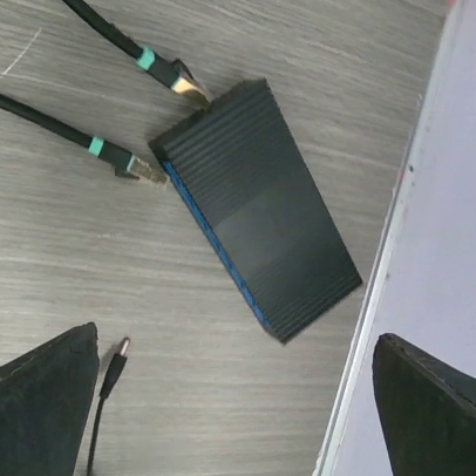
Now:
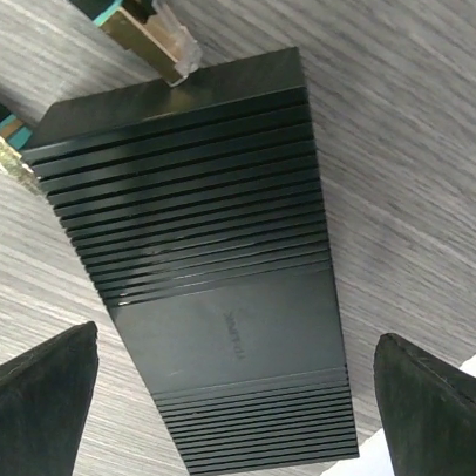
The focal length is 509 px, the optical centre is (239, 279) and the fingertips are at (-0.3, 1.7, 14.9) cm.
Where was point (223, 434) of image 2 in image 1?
[289, 298]
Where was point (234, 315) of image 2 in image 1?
[270, 208]
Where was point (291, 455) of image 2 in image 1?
[330, 298]
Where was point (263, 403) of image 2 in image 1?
[302, 264]
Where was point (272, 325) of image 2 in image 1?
[290, 207]
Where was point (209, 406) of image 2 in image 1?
[276, 278]
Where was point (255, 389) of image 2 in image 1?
[295, 256]
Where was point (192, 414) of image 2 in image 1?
[269, 289]
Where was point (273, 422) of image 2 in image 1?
[311, 277]
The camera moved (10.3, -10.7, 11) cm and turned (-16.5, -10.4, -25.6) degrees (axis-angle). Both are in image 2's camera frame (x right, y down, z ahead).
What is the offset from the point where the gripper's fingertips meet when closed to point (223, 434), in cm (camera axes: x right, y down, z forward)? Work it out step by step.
Same point in image 1: (289, 298)
Lens distortion: small
Corrected for the turn = (289, 298) rotated by (16.5, 10.4, 25.6) degrees = (404, 194)
Shift in y = 194 - 434 = -240 px
Pixels from centre = 194 - 279 = -85 px
Depth = (focal length · move down - pixels from centre · move ahead) / shift = (509 · (-10.7) - (-85) · 11) / (-240) = (-5446.3 - (-935)) / (-240) = -4511.3 / (-240) = 18.8 cm
Right of the camera = (x - centre x) · depth / focal length = (223 - 239) · 18.8 / 509 = -0.6 cm
Down from the camera = (y - centre y) · depth / focal length = (434 - 279) · 18.8 / 509 = 5.7 cm
From the fingertips = (right, down, depth) - fingertips = (-0.6, 5.7, 18.8) - (-0.3, 1.7, 14.9) = (-0.3, 4.0, 3.9) cm
Would closing now pinch that exact spot? no
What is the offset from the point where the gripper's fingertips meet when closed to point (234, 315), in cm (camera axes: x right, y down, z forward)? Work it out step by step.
Same point in image 1: (270, 208)
Lens distortion: small
Corrected for the turn = (270, 208) rotated by (16.5, 10.4, 25.6) degrees = (435, 93)
Shift in y = 93 - 315 = -222 px
Pixels from centre = 93 - 279 = -186 px
Depth = (focal length · move down - pixels from centre · move ahead) / shift = (509 · (-10.7) - (-186) · 11) / (-222) = (-5446.3 - (-2046)) / (-222) = -3400.3 / (-222) = 15.3 cm
Right of the camera = (x - centre x) · depth / focal length = (234 - 239) · 15.3 / 509 = -0.2 cm
Down from the camera = (y - centre y) · depth / focal length = (315 - 279) · 15.3 / 509 = 1.1 cm
From the fingertips = (right, down, depth) - fingertips = (-0.2, 1.1, 15.3) - (-0.3, 1.7, 14.9) = (0.1, -0.6, 0.4) cm
Would closing now pinch that exact spot? maybe
